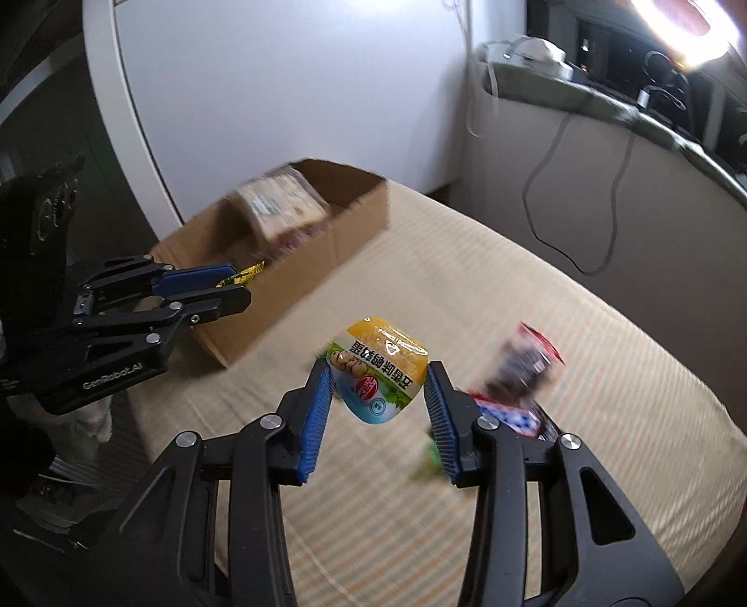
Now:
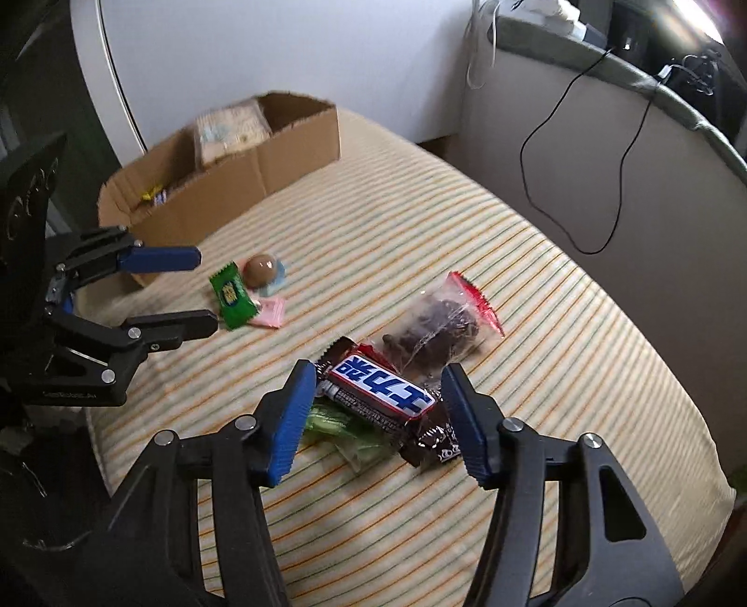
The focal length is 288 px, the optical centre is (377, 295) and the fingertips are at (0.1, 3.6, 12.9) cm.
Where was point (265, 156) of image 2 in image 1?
[337, 232]
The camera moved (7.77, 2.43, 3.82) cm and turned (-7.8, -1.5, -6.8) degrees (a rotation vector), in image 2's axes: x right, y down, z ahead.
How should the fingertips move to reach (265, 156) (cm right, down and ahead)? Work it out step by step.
Same point in image 1: (337, 232)
Lens distortion: too large to triangulate
Estimated depth ≈ 21.9 cm
Right of the camera ≈ -9.9 cm
Down from the camera ≈ -12.2 cm
Offset = (right, down, depth) - fingertips = (-9.9, -12.2, 21.9) - (0.1, 3.6, 12.9) = (-10.0, -15.8, 9.0) cm
Is that point where the fingertips would close? no
